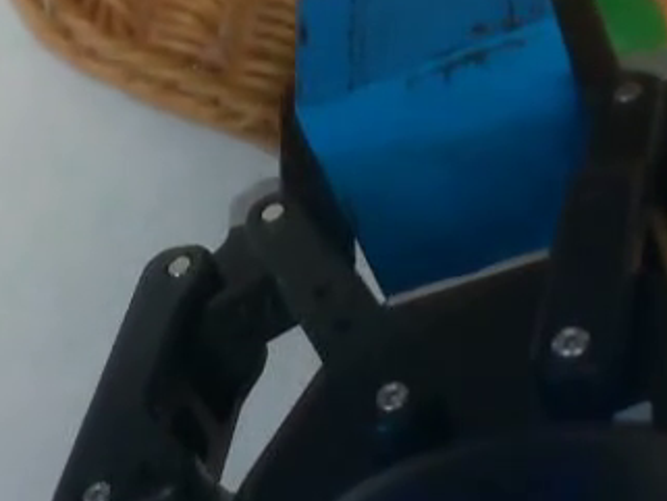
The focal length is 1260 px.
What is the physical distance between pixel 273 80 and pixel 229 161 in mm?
81

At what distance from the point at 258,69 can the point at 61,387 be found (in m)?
0.180

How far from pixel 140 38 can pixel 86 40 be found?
0.046 feet

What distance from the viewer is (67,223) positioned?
40.1cm

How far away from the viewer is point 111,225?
0.401m

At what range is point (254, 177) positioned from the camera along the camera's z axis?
38.8 cm

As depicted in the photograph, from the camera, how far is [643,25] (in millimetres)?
299

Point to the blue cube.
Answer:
[441, 129]

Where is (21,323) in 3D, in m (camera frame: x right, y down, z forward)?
(-0.106, 0.025, 0.425)

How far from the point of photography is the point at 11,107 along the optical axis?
1.241ft

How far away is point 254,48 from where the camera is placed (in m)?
0.311

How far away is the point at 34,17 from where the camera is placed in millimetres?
288

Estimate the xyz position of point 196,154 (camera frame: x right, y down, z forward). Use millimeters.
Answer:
(-42, -29, 384)

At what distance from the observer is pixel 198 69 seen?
11.78 inches
